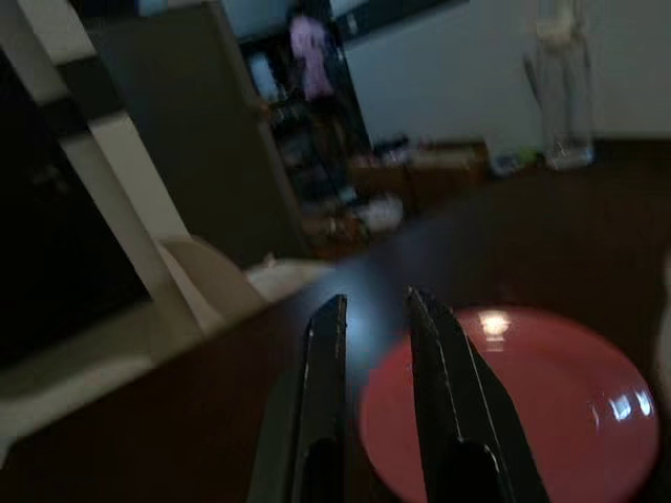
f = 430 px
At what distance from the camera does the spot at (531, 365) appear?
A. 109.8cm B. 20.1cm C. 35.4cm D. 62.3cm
C
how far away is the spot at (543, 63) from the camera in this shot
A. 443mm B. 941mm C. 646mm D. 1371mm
C
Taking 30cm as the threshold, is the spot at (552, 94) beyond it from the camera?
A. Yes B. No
A
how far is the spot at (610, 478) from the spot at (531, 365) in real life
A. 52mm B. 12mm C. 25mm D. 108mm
D
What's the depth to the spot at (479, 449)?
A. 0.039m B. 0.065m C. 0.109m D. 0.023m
B
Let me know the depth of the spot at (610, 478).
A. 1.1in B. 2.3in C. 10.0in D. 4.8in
C
